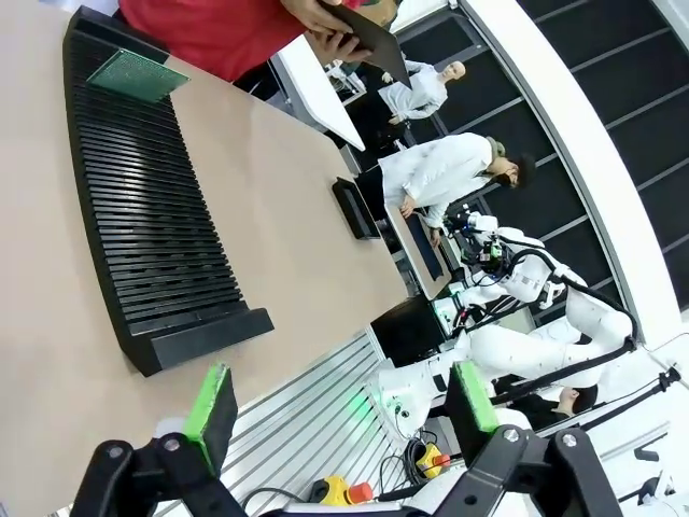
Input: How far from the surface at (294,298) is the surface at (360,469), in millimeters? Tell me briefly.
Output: The surface at (360,469) and the surface at (294,298) sit about 467 mm from each other.
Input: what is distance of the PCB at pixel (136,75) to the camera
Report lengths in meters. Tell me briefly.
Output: The range from the camera to the PCB at pixel (136,75) is 0.393 m.
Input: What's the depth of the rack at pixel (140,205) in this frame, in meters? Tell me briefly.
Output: The estimated depth of the rack at pixel (140,205) from the camera is 0.367 m.
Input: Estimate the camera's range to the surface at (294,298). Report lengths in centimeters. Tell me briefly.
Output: The surface at (294,298) sits 61.5 cm from the camera.
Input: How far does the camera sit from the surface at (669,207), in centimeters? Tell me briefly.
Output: The surface at (669,207) sits 377.1 cm from the camera.
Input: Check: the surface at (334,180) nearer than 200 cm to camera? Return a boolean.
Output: true
